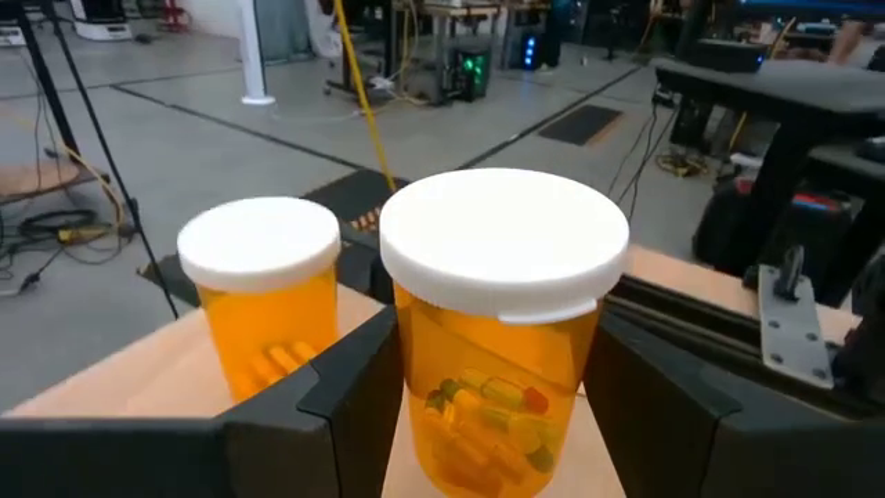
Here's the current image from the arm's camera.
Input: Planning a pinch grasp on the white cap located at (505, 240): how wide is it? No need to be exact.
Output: roughly 4 cm
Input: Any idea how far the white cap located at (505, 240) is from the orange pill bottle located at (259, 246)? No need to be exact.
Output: That's roughly 8 cm.
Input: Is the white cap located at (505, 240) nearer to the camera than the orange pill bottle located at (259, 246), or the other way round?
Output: The white cap is closer.
